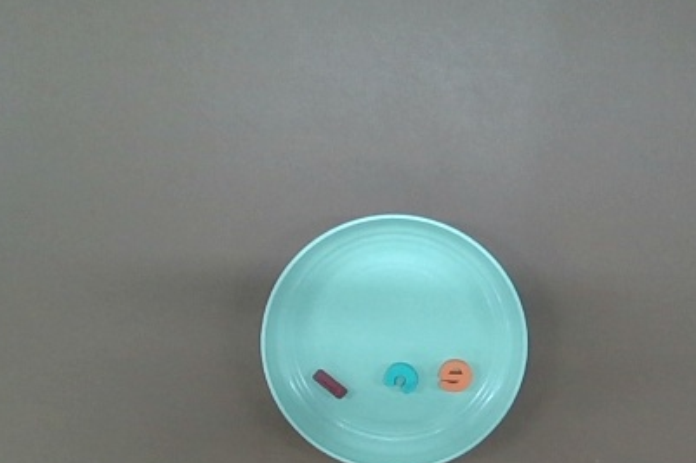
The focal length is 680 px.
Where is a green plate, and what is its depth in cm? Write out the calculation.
Position in the image: (389, 288)
Edges: (261, 343), (526, 343)
Span in the image = 526 − 261 = 265 px
Real span ≈ 19.7 cm
Depth = focal length × real span / span in the image = 680 × 19.7 / 265 = 50.6 cm
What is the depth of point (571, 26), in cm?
47.2
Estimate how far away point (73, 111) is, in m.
0.486
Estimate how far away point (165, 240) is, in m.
0.507
